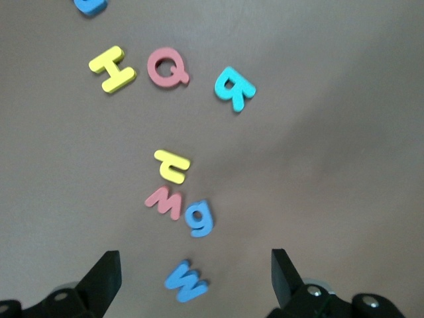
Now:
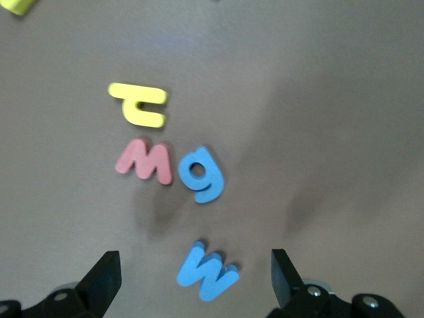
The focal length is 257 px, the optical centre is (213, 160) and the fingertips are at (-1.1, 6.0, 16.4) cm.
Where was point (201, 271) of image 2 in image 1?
[183, 281]
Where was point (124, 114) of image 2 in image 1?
[160, 171]
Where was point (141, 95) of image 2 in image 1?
[174, 161]
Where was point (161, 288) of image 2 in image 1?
[151, 287]
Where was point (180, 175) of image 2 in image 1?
[185, 216]
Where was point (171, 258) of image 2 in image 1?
[164, 269]
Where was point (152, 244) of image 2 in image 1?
[152, 257]
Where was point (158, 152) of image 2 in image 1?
[175, 198]
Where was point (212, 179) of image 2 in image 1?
[205, 223]
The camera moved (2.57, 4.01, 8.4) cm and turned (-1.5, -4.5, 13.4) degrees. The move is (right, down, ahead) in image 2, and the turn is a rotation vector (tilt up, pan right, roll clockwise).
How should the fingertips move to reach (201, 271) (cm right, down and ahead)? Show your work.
Same point in image 1: (183, 281)
Lens distortion: small
Corrected for the turn = (183, 281) rotated by (1.5, 4.5, -13.4) degrees = (231, 274)
Disparity in x = 231 − 201 = 30 px
Pixels from centre = 231 − 213 = 18 px
Depth = (focal length × move right − pixels from centre × move ahead) / disparity = (257 × 2.57 − 18 × 8.4) / 30 = (660.49 − 151.2) / 30 = 509.29 / 30 = 17.0 cm
Right of the camera = (x − centre x) × depth / focal length = (201 − 213) × 17.0 / 257 = -0.8 cm
Down from the camera = (y − centre y) × depth / focal length = (271 − 160) × 17.0 / 257 = 7.3 cm
Offset = (right, down, depth) − fingertips = (-0.8, 7.3, 17.0) − (-1.1, 6.0, 16.4) = (0.3, 1.3, 0.6) cm
Between the fingers? maybe
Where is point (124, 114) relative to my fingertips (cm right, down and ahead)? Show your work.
Same point in image 1: (160, 171)
Lens distortion: small
Corrected for the turn = (160, 171) rotated by (1.5, 4.5, -13.4) degrees = (184, 174)
Disparity in x = 184 − 124 = 60 px
Pixels from centre = 184 − 213 = -29 px
Depth = (focal length × move right − pixels from centre × move ahead) / disparity = (257 × 2.57 − (-29) × 8.4) / 60 = (660.49 − (-243.6)) / 60 = 904.09 / 60 = 15.1 cm
Right of the camera = (x − centre x) × depth / focal length = (124 − 213) × 15.1 / 257 = -5.2 cm
Down from the camera = (y − centre y) × depth / focal length = (114 − 160) × 15.1 / 257 = -2.7 cm
Offset = (right, down, depth) − fingertips = (-5.2, -2.7, 15.1) − (-1.1, 6.0, 16.4) = (-4.1, -8.7, -1.3) cm
Between the fingers? no
